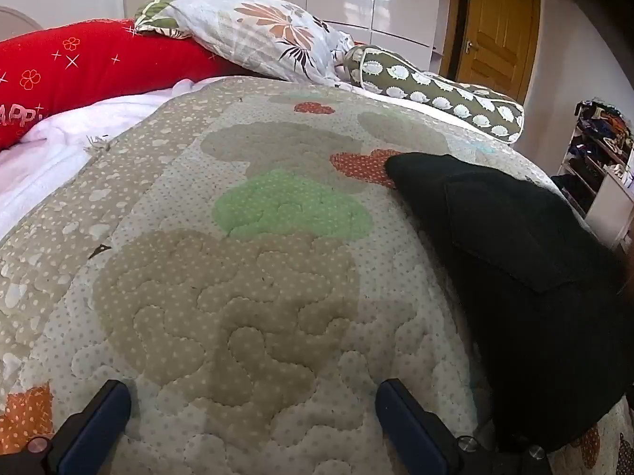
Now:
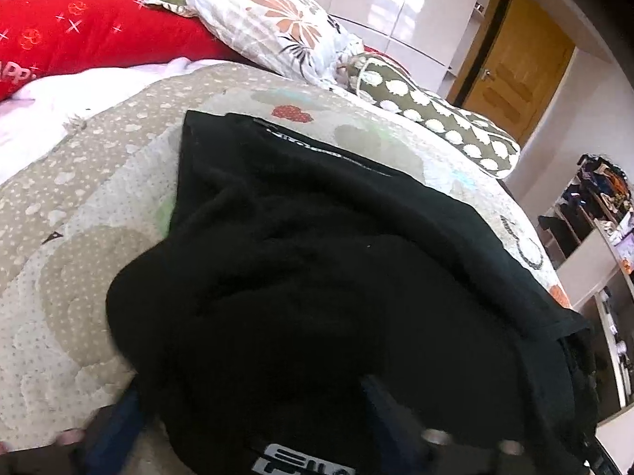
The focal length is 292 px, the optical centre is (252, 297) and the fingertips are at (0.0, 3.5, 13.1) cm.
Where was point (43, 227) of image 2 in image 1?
[86, 243]
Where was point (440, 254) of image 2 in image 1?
[484, 220]
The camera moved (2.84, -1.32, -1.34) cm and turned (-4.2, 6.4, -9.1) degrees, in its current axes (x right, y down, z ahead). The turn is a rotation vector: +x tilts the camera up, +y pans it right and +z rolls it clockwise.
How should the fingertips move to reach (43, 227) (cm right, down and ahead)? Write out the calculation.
In image 1: (86, 243)
Lens distortion: too large to triangulate
Depth by eye ≈ 14.9 cm
Right of the camera ≈ -13.6 cm
Down from the camera ≈ -4.5 cm
Offset = (right, down, depth) - fingertips = (-13.6, -4.5, 14.9) - (0.0, 3.5, 13.1) = (-13.6, -8.0, 1.8) cm
Would closing now pinch that exact spot? no
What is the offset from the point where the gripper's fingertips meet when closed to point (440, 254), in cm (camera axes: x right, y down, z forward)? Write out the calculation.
In image 1: (484, 220)
Lens distortion: too large to triangulate
Depth by eye ≈ 17.2 cm
Right of the camera ≈ 13.2 cm
Down from the camera ≈ -3.0 cm
Offset = (right, down, depth) - fingertips = (13.2, -3.0, 17.2) - (0.0, 3.5, 13.1) = (13.2, -6.5, 4.1) cm
Would closing now pinch that exact spot? no
